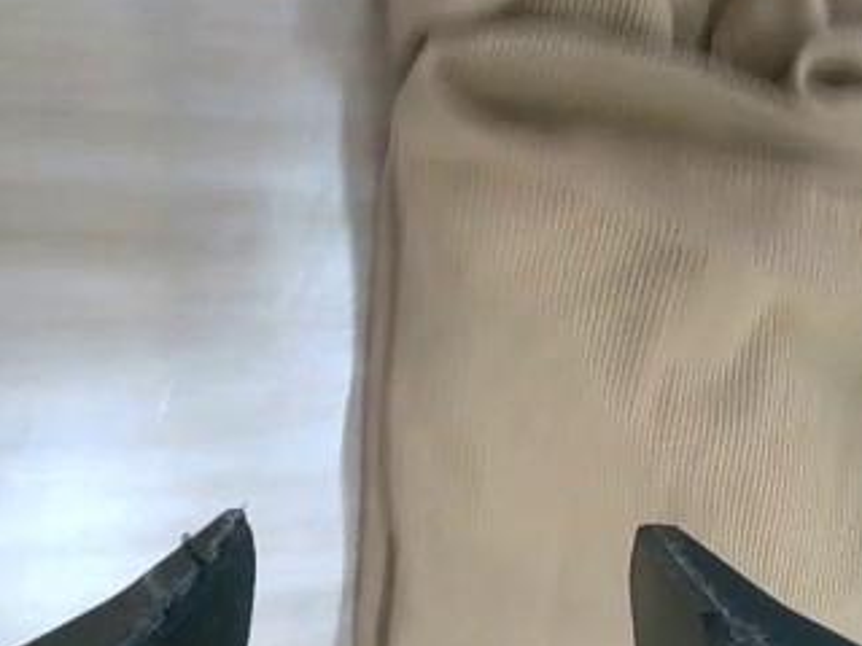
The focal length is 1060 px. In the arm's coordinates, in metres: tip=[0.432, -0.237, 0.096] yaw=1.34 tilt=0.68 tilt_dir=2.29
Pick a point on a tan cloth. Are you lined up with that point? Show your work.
Tan cloth: at (744, 187)
Spot straight below the gripper: (294, 385)
Gap right in the picture ~ 0.071 m
Gap up in the picture ~ 0.041 m
Picture right, in the arm's axes = (cos(yaw), sin(yaw)) = (cos(1.34), sin(1.34)) = (0.229, 0.973)
Picture up, in the arm's axes = (-sin(yaw), cos(yaw)) = (-0.973, 0.229)
Move = gap right * picture right + gap up * picture up = 0.071 * (0.229, 0.973) + 0.041 * (-0.973, 0.229) = (-0.024, 0.078) m
Goal = tip + move = (0.432, -0.237) + (-0.024, 0.078) = (0.408, -0.159) m
Distance to move = sqrt((-0.024)**2 + 0.078**2) = 0.082 m
Lined up (within 0.02 m)? 0.082 >= 0.02, so no
